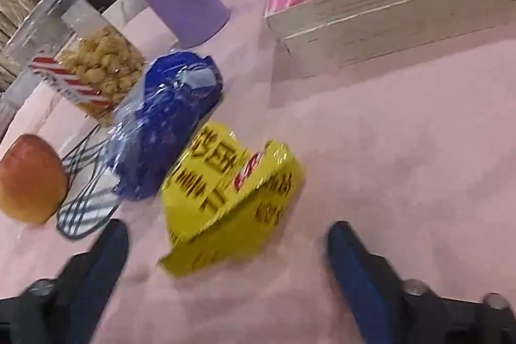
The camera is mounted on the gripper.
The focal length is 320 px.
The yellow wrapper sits 11.1 cm from the camera.
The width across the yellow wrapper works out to 4.8 cm.
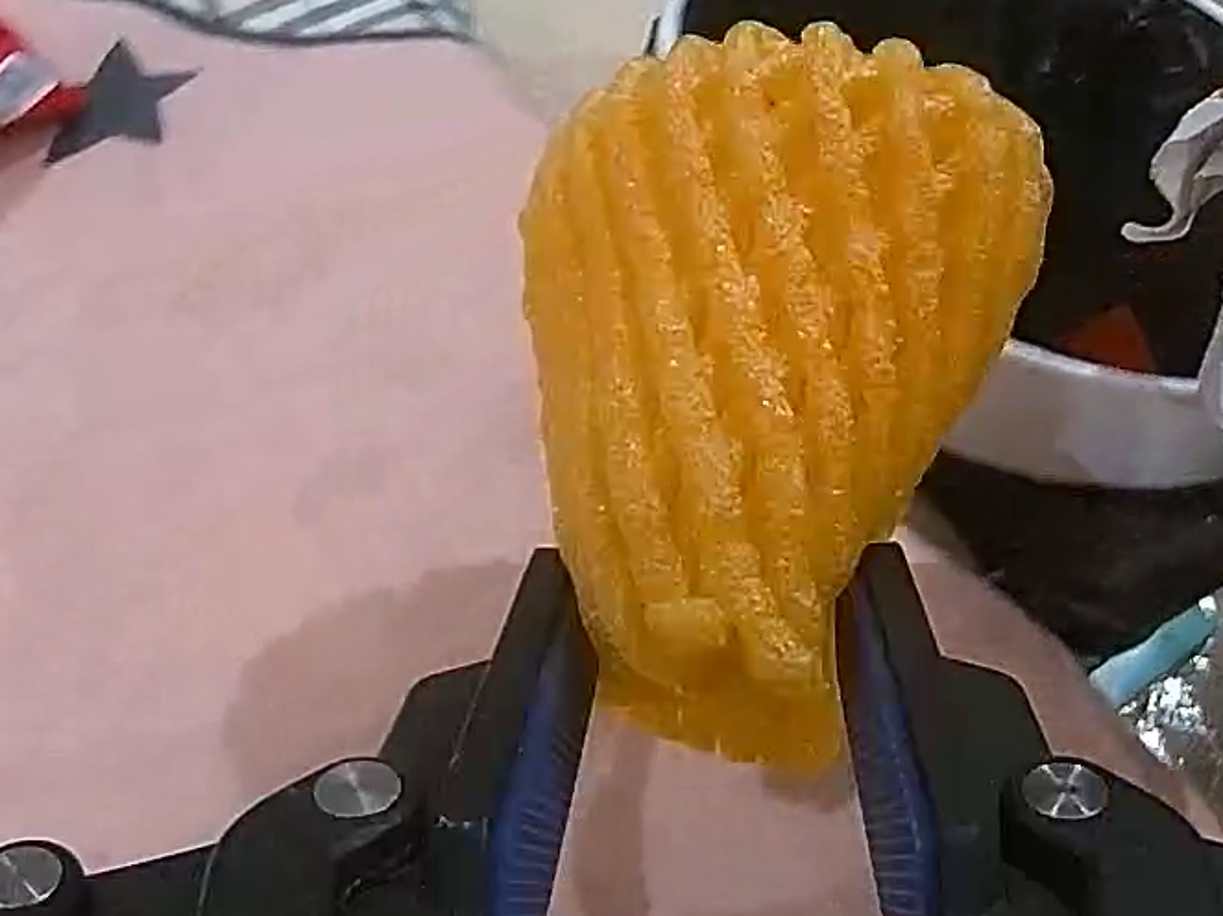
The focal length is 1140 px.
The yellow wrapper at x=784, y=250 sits 11.0 cm from the camera.
